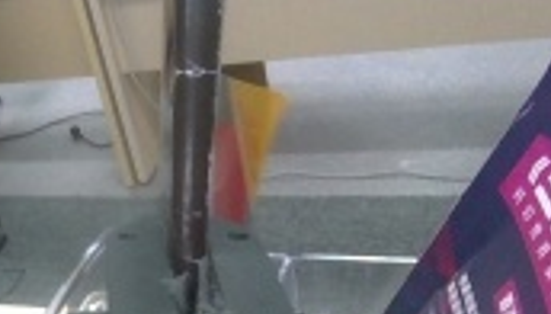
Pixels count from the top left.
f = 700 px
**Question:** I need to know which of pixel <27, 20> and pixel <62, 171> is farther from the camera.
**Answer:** It's pixel <62, 171>.

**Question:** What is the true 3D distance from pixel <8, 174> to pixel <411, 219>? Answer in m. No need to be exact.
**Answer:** Somewhere around 1.1 m.

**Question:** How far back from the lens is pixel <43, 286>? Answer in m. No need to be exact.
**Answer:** Around 1.5 m.

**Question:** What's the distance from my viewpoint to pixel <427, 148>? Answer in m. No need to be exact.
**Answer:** That's 1.8 m.

